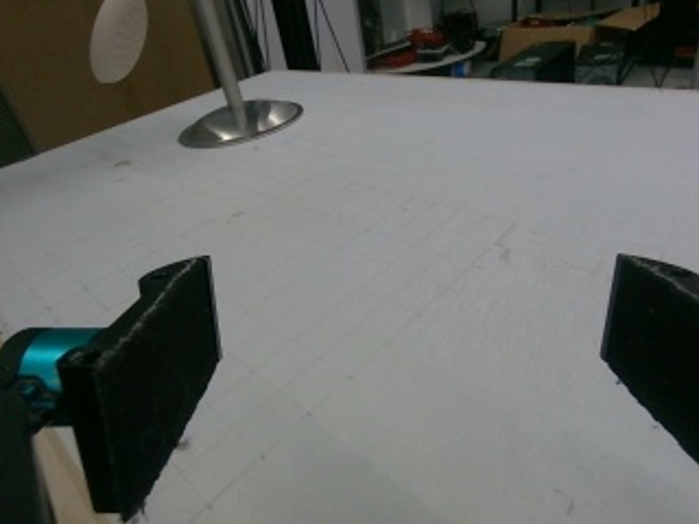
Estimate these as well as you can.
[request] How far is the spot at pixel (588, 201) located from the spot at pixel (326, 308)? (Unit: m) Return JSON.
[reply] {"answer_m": 0.171}
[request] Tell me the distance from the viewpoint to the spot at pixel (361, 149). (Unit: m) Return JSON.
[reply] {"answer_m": 0.424}
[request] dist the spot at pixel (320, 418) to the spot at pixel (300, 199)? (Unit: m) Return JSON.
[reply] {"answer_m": 0.202}
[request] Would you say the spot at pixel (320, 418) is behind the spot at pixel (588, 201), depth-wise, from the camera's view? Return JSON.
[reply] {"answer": false}
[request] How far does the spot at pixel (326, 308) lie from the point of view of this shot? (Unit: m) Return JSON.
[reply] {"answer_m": 0.243}
